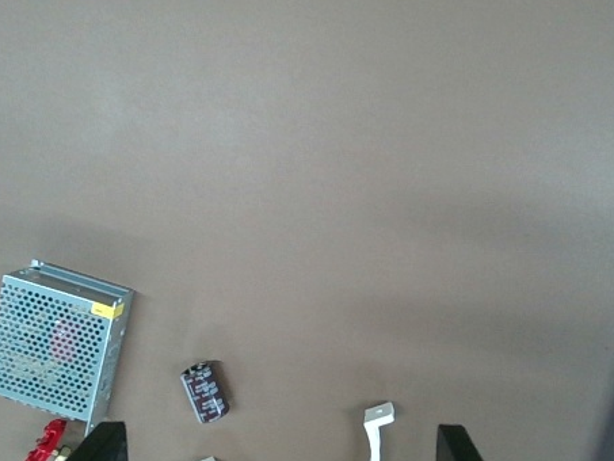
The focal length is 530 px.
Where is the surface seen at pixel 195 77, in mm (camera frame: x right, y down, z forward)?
(-92, -127, 444)

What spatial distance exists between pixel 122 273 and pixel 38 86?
0.175 meters

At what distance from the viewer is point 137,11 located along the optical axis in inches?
17.37

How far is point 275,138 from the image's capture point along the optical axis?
0.444 m

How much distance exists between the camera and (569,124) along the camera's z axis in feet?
1.384

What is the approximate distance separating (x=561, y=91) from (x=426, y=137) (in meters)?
0.112

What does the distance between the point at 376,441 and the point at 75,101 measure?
389mm

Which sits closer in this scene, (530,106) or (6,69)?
(530,106)

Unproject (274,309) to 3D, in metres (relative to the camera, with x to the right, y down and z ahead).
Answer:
(-0.029, 0.070, 0.463)

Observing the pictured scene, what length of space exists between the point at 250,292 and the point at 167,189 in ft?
0.375

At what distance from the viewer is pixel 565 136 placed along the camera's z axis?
16.66 inches

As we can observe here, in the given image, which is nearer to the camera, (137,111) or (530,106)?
(530,106)

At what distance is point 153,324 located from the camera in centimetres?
47.5

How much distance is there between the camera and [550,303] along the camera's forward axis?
17.34 inches

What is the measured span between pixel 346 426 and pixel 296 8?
36.2 cm

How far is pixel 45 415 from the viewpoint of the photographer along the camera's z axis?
49.6 cm

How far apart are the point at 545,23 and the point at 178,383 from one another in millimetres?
436

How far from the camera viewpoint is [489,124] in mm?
428

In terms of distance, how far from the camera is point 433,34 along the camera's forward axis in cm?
42.3

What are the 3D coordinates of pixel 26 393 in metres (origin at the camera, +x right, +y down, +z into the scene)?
(-0.246, 0.143, 0.454)

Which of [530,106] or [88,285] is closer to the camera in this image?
[530,106]
